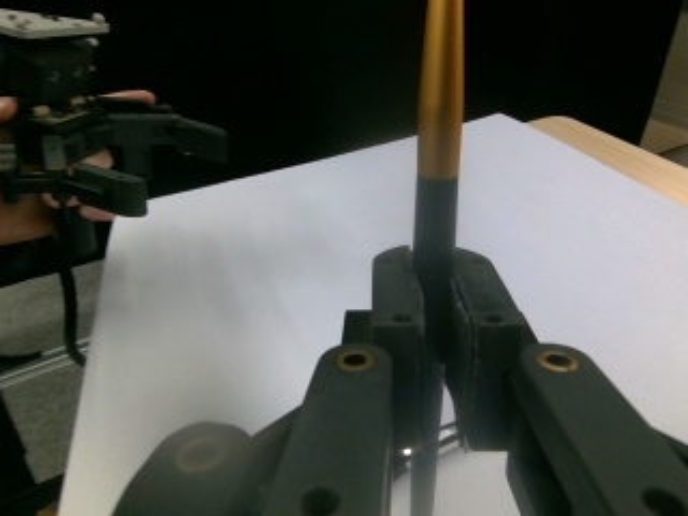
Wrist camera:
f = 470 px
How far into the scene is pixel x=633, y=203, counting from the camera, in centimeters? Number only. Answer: 40.1
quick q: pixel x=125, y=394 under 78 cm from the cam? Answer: yep
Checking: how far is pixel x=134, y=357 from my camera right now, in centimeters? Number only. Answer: 34.4
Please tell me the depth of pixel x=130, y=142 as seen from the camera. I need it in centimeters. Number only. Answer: 33.6
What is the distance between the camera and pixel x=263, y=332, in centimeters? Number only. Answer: 34.4
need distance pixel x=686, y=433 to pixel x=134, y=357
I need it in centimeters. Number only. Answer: 34.8
